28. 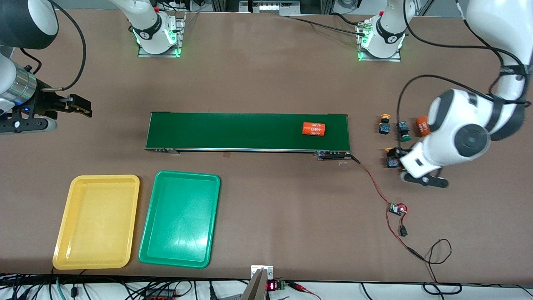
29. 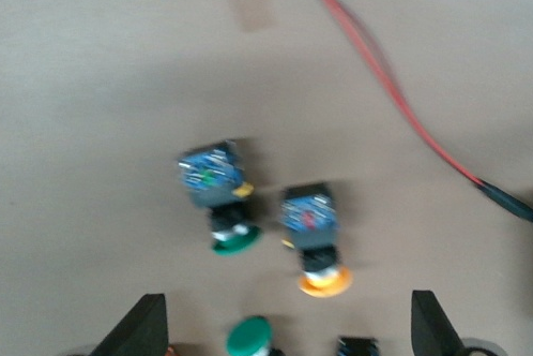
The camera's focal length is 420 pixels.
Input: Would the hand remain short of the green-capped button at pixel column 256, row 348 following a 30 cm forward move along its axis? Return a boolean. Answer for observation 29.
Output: false
